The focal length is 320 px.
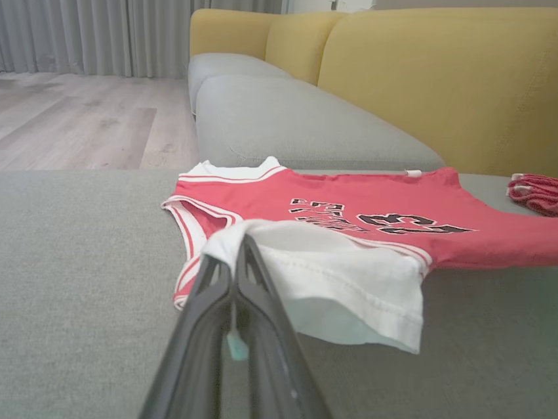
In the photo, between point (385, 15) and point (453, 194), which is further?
point (385, 15)

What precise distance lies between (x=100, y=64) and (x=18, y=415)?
152.36 inches

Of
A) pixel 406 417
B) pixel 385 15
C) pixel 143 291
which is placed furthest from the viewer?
pixel 385 15

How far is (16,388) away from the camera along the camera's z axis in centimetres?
17.0

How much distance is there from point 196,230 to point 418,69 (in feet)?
3.072

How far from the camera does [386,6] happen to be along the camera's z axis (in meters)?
1.676

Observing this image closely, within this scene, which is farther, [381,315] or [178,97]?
[178,97]

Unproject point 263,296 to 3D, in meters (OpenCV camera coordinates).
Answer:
(-0.004, 0.021, 0.078)

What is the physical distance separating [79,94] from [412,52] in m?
2.463

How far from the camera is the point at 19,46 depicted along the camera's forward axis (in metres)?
2.897

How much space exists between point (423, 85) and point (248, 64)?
1300mm

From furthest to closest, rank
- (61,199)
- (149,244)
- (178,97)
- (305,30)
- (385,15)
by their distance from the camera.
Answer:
(178,97)
(305,30)
(385,15)
(61,199)
(149,244)

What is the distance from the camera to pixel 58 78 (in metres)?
2.849

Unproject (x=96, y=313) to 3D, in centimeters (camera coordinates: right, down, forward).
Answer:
(-13.7, 7.9, 22.2)

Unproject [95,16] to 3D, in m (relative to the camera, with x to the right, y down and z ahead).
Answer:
(-1.828, -1.945, 2.968)

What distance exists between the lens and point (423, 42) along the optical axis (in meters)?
0.979

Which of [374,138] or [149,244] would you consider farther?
[374,138]

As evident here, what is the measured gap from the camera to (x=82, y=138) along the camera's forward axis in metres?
1.551

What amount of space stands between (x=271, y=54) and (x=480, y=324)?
2.572 m

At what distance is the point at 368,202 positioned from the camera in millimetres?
420

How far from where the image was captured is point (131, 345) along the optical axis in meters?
0.208

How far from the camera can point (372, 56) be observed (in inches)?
48.39

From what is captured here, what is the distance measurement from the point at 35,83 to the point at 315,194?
10.871 ft
